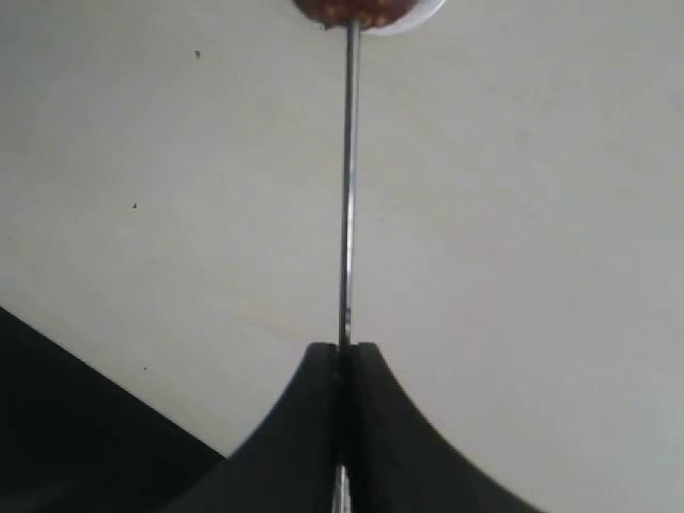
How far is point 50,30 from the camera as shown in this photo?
261 millimetres

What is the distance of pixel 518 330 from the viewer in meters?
0.24

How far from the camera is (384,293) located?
248 millimetres

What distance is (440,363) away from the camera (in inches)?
9.75

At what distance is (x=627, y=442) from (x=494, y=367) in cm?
6.6

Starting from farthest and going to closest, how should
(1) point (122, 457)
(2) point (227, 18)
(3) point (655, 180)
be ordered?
1. (1) point (122, 457)
2. (2) point (227, 18)
3. (3) point (655, 180)

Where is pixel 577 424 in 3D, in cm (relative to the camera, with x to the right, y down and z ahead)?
(10.7, 8.5, 24.0)

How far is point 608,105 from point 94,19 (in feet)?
0.78

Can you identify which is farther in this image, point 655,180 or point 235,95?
point 235,95

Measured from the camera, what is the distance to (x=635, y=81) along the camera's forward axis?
21.7cm

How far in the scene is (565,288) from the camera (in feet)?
0.76

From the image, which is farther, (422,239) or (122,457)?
(122,457)

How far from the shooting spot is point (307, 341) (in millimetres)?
259

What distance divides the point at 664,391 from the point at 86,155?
0.29 m

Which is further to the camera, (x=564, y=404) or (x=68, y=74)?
(x=68, y=74)

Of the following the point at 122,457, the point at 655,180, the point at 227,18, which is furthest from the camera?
the point at 122,457

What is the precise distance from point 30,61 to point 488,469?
299 mm

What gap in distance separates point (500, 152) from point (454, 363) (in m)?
0.10

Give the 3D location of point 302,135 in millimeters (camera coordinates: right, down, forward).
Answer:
(-17, -47, 245)

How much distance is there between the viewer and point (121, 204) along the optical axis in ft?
0.88

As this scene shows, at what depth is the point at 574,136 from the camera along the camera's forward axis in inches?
8.80

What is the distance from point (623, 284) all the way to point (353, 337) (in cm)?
12.1

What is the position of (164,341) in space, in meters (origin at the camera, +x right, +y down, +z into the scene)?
(-0.091, 0.055, 0.273)
